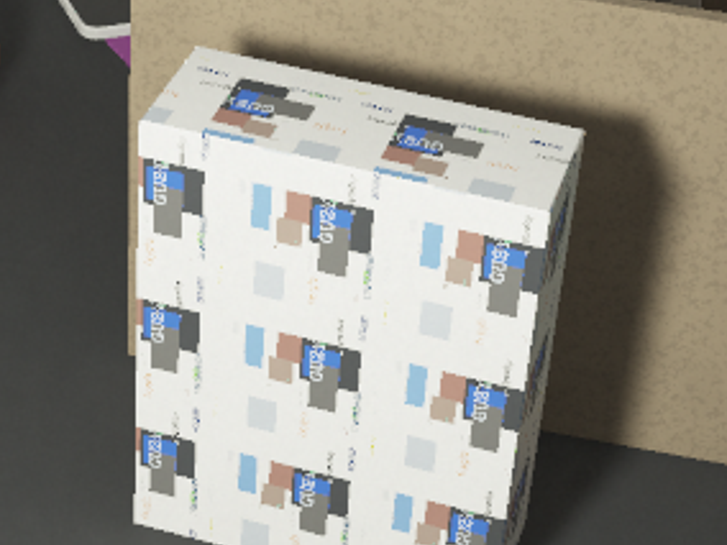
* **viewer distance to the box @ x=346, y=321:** 817 mm.
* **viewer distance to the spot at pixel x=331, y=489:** 868 mm.
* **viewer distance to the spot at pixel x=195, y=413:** 866 mm.
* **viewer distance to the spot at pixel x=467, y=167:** 784 mm.
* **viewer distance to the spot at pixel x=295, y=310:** 822 mm.
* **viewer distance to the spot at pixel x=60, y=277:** 1049 mm.
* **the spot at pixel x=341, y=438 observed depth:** 851 mm.
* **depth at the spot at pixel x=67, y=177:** 1120 mm.
